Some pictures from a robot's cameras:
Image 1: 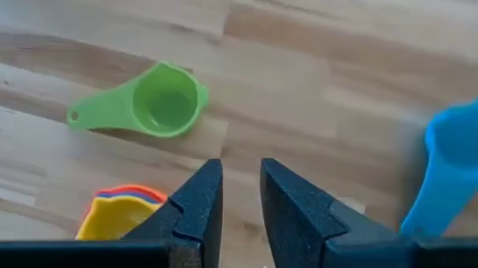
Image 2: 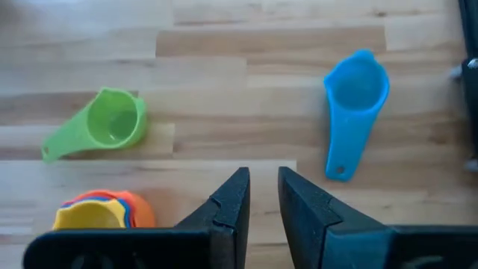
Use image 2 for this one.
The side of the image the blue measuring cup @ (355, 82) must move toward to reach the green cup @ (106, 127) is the left.
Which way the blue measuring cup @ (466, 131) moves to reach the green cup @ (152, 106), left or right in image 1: left.
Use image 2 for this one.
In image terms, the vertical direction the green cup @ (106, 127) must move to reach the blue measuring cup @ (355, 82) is up.
